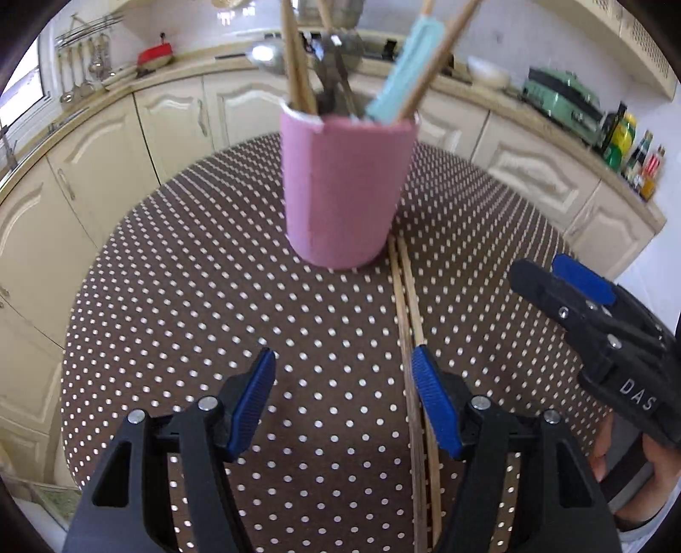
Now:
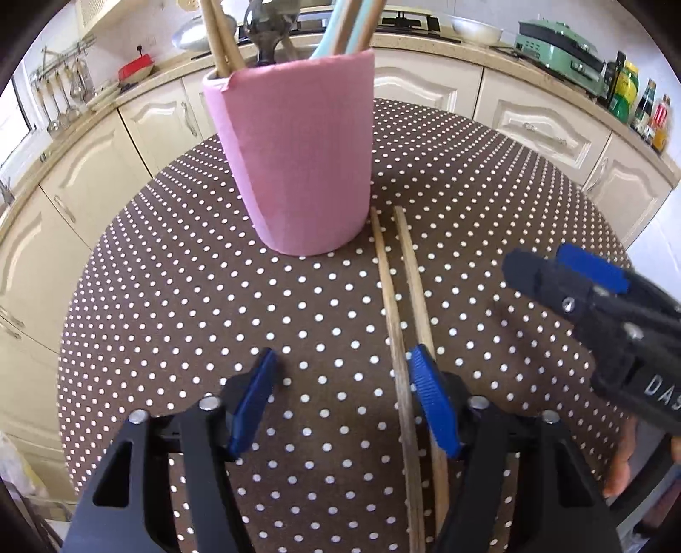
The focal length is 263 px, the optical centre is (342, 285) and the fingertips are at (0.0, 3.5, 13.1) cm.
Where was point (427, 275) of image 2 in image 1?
[429, 295]
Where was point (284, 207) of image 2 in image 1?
[329, 227]
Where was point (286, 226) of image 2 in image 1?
[326, 242]
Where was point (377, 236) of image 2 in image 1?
[393, 259]
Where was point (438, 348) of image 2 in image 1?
[436, 351]
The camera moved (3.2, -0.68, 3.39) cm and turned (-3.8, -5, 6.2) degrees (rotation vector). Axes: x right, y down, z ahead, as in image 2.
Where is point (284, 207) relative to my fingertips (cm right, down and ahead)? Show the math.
Match in image 1: (329, 227)
Lens distortion: small
Corrected for the turn = (329, 227) rotated by (3.8, 5, -6.2) degrees = (345, 209)
Parallax in x = 345 - 284 = 61 px
Pixels from centre = 345 - 342 = 3 px
Depth = (focal length · move right - pixels from centre · move ahead) / parallax = (263 · 3.2 - 3 · 3.39) / 61 = (841.6 - 10.17) / 61 = 831.43 / 61 = 13.6 cm
Right of the camera ≈ -3.2 cm
Down from the camera ≈ -4.2 cm
Offset = (right, down, depth) - fingertips = (-3.2, -4.2, 13.6) - (0.0, 3.5, 13.1) = (-3.2, -7.7, 0.5) cm
Would the fingertips close on that exact spot? no
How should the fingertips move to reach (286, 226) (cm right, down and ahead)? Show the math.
Match in image 1: (326, 242)
Lens distortion: small
Corrected for the turn = (326, 242) rotated by (3.8, 5, -6.2) degrees = (343, 225)
Parallax in x = 343 - 286 = 57 px
Pixels from centre = 343 - 342 = 1 px
Depth = (focal length · move right - pixels from centre · move ahead) / parallax = (263 · 3.2 - 1 · 3.39) / 57 = (841.6 - 3.39) / 57 = 838.21 / 57 = 14.7 cm
Right of the camera ≈ -3.3 cm
Down from the camera ≈ -3.4 cm
Offset = (right, down, depth) - fingertips = (-3.3, -3.4, 14.7) - (0.0, 3.5, 13.1) = (-3.3, -6.9, 1.6) cm
Would the fingertips close on that exact spot? no
